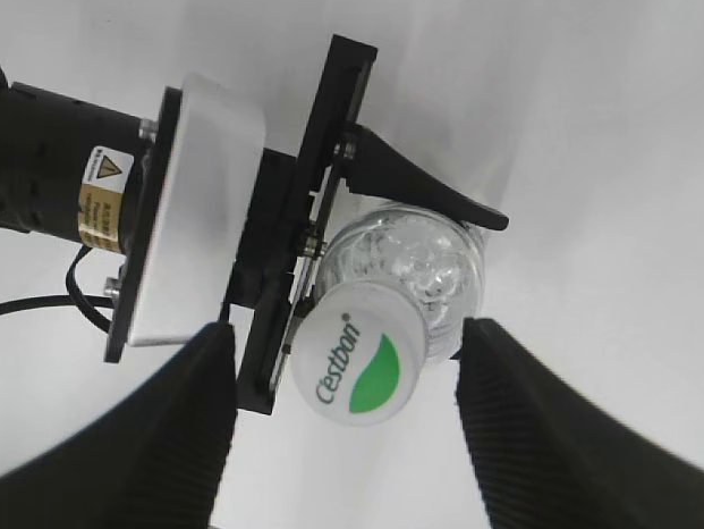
viewer distance to point (425, 116) (centimetres):
28.2
farther one between point (315, 479) and point (209, 115):
point (315, 479)
point (579, 439) distance to camera (centimetres):
7.6
